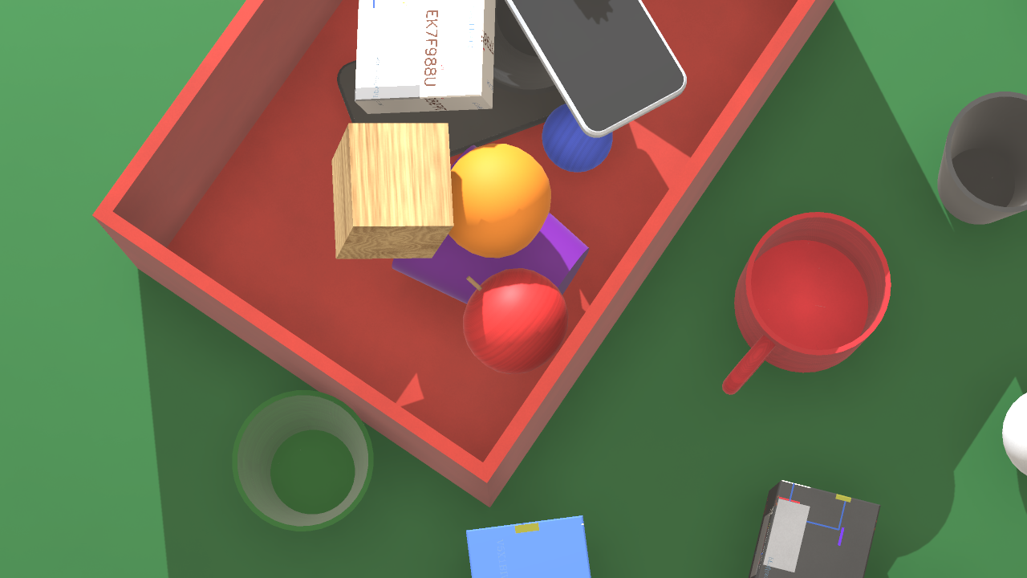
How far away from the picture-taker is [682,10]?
1.58 metres

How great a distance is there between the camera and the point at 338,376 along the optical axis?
4.510ft

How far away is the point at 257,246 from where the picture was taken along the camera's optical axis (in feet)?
5.11

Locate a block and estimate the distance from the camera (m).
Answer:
[391,190], 1.391 m

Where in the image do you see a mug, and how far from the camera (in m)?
(809, 295), 1.550 m

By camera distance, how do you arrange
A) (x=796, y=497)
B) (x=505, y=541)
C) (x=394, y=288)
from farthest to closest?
(x=394, y=288)
(x=796, y=497)
(x=505, y=541)

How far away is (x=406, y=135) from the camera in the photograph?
4.592 ft

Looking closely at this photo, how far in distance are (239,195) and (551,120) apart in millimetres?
197

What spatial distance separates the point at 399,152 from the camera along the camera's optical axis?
1.40m

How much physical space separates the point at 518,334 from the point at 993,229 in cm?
32.8

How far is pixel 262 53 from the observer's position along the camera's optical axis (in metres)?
1.48

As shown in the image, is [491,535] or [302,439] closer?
[491,535]

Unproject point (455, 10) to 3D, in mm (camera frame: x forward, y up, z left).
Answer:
(1431, 156, 33)

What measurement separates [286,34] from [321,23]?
6.7 centimetres

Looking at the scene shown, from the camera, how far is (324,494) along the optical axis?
1530 millimetres

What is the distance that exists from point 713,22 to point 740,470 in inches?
10.93

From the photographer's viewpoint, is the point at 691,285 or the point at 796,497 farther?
the point at 691,285

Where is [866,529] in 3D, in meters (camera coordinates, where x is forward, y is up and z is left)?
(1.455, -0.137, -0.202)

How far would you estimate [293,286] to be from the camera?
1.55 meters
